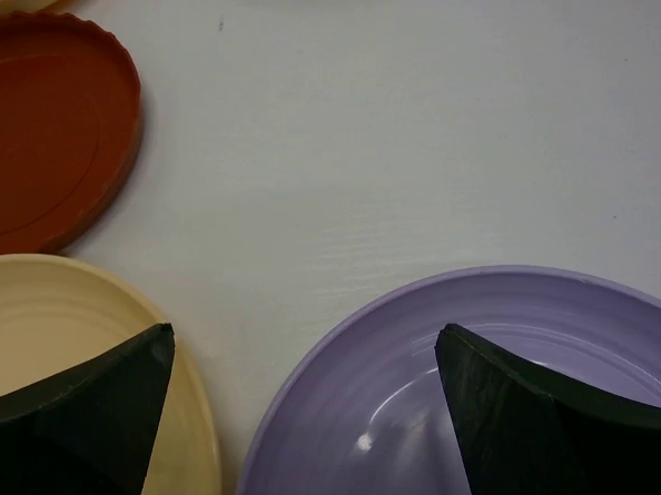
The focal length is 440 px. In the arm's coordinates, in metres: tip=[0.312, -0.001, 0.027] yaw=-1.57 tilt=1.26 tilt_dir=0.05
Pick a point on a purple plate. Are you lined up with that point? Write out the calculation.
Purple plate: pixel (353, 453)
Where the gripper would land, going straight down: (311, 347)
Gap right in the picture ≈ 0.014 m
Gap up in the picture ≈ -0.036 m
Picture right, in the arm's axes = (cos(yaw), sin(yaw)) = (cos(-1.57), sin(-1.57)) = (0.001, -1.000)
Picture up, in the arm's axes = (-sin(yaw), cos(yaw)) = (1.000, 0.001)
Move = gap right · picture right + gap up · picture up = 0.014 · (0.001, -1.000) + (-0.036) · (1.000, 0.001) = (-0.036, -0.014) m
Goal = tip + move = (0.312, -0.001) + (-0.036, -0.014) = (0.276, -0.015) m
Distance to move = √((-0.036)² + (-0.014)²) = 0.039 m
Lined up (within 0.02 m)? 0.039 ≥ 0.02, so no
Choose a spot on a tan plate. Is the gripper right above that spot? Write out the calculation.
Tan plate: pixel (31, 316)
Where the gripper would land, going straight down: (311, 347)
Gap right in the picture ≈ -0.132 m
Gap up in the picture ≈ 0.022 m
Picture right, in the arm's axes = (cos(yaw), sin(yaw)) = (cos(-1.57), sin(-1.57)) = (0.001, -1.000)
Picture up, in the arm's axes = (-sin(yaw), cos(yaw)) = (1.000, 0.001)
Move = gap right · picture right + gap up · picture up = -0.132 · (0.001, -1.000) + 0.022 · (1.000, 0.001) = (0.022, 0.132) m
Goal = tip + move = (0.312, -0.001) + (0.022, 0.132) = (0.334, 0.131) m
Distance to move = √(0.022² + 0.132²) = 0.134 m
Lined up (within 0.02 m)? 0.134 ≥ 0.02, so no
